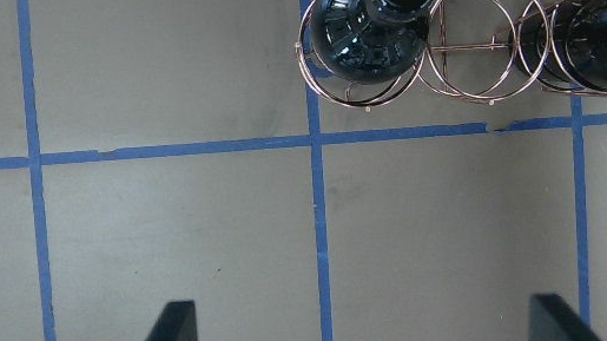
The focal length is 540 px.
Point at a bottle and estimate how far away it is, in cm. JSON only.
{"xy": [377, 14], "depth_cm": 24.2}
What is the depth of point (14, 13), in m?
0.47
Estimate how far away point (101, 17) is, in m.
0.47
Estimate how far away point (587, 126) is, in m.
0.49
